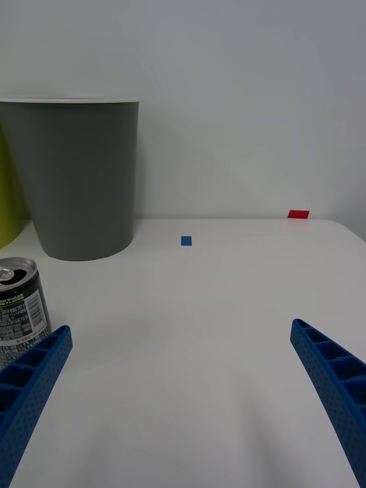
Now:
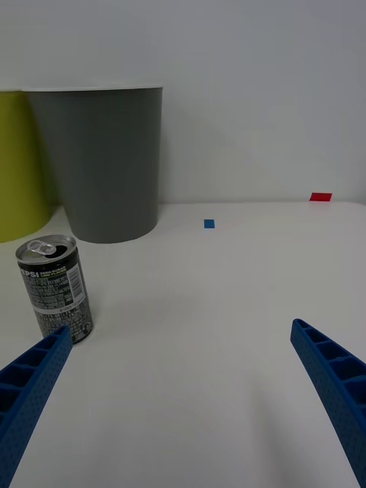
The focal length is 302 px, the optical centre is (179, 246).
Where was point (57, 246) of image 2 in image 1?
[15, 271]
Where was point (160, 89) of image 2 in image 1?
[137, 103]
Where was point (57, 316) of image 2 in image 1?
[13, 347]
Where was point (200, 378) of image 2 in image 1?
[170, 415]
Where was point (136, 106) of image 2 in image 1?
[110, 120]
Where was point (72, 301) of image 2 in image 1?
[30, 331]
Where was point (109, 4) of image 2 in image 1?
[85, 15]
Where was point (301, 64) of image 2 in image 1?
[279, 84]
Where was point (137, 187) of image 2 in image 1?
[111, 203]
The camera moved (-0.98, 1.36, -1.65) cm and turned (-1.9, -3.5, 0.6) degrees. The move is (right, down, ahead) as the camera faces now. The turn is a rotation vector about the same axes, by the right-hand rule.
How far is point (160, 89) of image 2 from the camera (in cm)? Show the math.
Match in image 1: (137, 103)
Lens distortion: small
With the camera's turn undone = (137, 103) rotated by (1.9, 3.5, -0.6) degrees = (154, 92)
Shift in x = 154 - 160 = -6 px, too small to triangulate
Depth ≈ 43.2 cm
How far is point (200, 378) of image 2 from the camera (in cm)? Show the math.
Match in image 1: (170, 415)
Lens distortion: small
With the camera's turn undone = (170, 415) rotated by (1.9, 3.5, -0.6) degrees = (190, 402)
Shift in y = 402 - 378 = 24 px
Pixels from centre = 402 - 246 = 156 px
Depth = (focal length × move down - pixels from centre × move ahead) / shift = (302 × 1.36 - 156 × (-1.65)) / 24 = (410.72 - (-257.4)) / 24 = 668.12 / 24 = 27.8 cm
